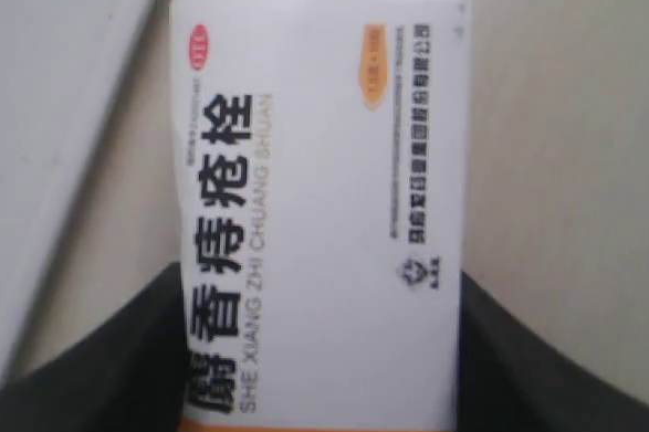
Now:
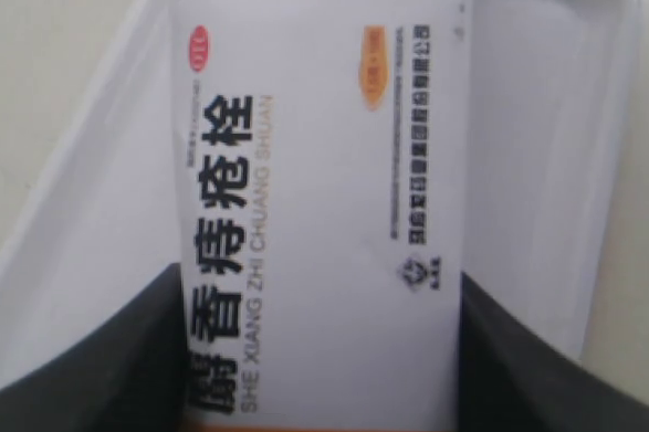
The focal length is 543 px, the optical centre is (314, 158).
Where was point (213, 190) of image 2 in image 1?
moved
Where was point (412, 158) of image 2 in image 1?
moved
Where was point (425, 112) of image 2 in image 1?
moved
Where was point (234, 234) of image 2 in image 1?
moved
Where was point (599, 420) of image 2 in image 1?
on the gripper
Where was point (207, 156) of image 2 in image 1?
moved
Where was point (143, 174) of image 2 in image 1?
out of view
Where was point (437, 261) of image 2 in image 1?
moved
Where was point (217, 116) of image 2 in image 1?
moved
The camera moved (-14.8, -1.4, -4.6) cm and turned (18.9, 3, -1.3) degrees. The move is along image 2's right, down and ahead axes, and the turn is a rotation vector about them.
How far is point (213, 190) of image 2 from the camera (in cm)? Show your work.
In image 1: it moved, so can't triangulate
Depth ≈ 9.2 cm
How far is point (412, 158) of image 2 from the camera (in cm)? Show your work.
In image 1: it moved, so can't triangulate
Depth ≈ 9.1 cm
